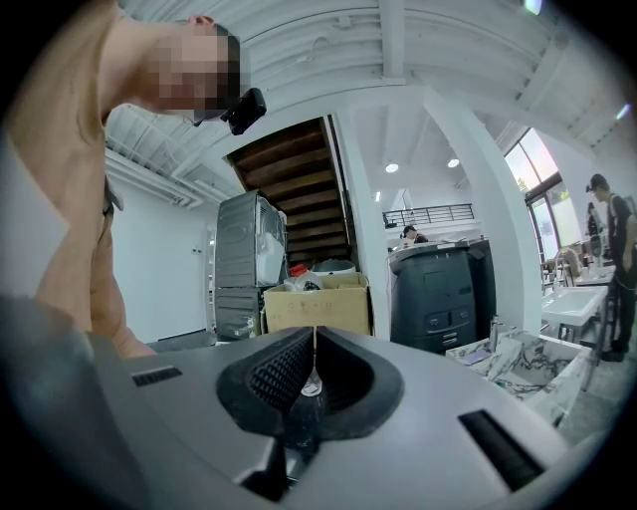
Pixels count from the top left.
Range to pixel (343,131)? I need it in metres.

1.04 m

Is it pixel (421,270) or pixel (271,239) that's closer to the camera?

Pixel (421,270)

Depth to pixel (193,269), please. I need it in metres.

2.28 m

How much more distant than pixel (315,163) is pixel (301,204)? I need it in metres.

0.40 m

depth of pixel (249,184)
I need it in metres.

1.91 m

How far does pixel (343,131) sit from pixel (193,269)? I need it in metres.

3.05 m

